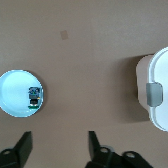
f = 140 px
Give me the range from the camera to the grey clip seen at <153, 94>. [cm] Number only. Answer: 35.8
From end to end, how long is the grey clip seen at <153, 94> (cm)? Number only. Answer: 6.7
